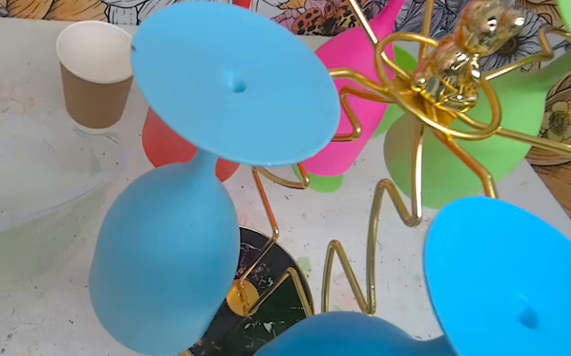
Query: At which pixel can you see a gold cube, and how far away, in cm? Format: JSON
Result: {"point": null, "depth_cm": null}
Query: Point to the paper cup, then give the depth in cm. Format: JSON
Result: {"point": [93, 78], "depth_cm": 41}
